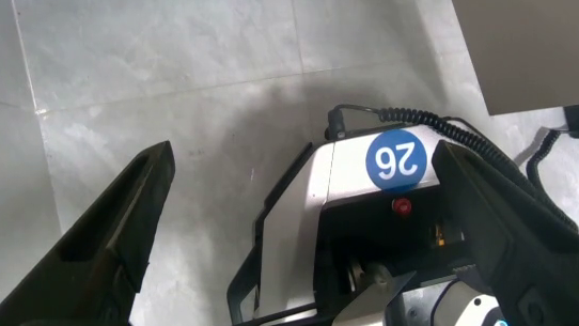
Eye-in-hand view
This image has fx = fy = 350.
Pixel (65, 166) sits 69.4 centimeters from the camera.
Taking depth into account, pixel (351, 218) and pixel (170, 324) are 50.1 centimeters apart.
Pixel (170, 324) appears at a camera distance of 75.5 centimeters.
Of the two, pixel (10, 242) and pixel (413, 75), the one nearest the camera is pixel (10, 242).
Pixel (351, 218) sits 53.5 centimeters from the camera.
